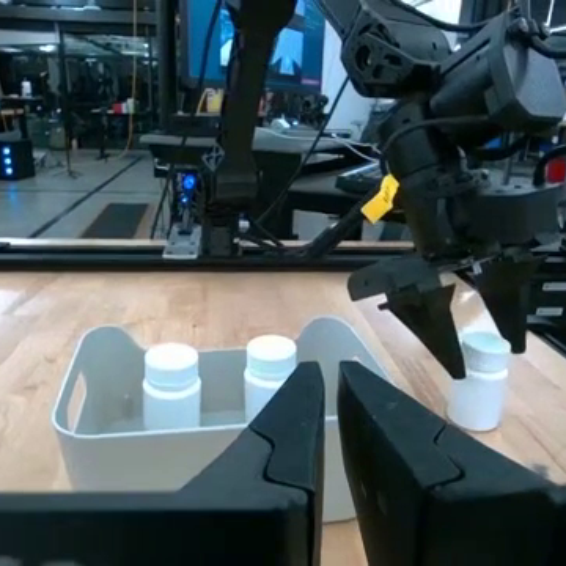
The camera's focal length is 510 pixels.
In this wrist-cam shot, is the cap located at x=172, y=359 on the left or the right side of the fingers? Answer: left
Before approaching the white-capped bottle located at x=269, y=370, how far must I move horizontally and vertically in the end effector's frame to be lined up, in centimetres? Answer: left 1.8 centimetres; down 11.6 centimetres
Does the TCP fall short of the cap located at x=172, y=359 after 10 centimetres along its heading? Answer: yes
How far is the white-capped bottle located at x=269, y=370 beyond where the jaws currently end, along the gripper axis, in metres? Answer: 0.211 metres
